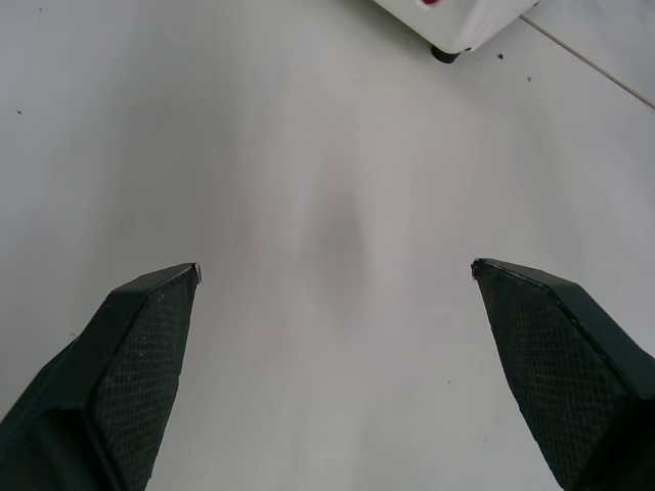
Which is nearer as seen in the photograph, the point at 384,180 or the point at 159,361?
the point at 159,361

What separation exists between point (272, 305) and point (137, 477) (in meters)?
0.092

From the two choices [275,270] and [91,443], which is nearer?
[91,443]

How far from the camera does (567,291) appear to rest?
2.80 inches

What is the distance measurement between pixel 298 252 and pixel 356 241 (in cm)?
2.6

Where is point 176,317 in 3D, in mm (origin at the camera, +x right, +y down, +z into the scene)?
(-31, 15, 85)

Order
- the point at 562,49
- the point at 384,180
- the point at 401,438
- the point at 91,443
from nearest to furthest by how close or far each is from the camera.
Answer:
the point at 91,443 < the point at 401,438 < the point at 384,180 < the point at 562,49

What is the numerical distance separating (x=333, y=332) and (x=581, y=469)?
100 millimetres

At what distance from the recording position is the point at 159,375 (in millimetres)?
75

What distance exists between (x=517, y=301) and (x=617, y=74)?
29.0 centimetres

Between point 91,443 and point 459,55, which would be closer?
point 91,443

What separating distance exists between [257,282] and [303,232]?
3.1 cm

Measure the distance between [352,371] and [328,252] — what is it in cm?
5.0

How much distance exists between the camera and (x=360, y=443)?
138 millimetres

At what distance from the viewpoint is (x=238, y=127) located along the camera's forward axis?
7.47 inches

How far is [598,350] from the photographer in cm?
6.1

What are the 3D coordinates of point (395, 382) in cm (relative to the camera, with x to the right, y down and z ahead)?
(2.7, 5.1, 14.8)

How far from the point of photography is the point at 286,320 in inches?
6.07

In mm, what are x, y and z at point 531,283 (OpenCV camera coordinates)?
(40, 7, 77)

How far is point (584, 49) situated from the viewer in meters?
0.281

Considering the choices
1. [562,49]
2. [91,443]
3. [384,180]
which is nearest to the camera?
[91,443]

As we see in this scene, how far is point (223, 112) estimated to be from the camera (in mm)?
191

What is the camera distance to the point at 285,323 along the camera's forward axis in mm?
154
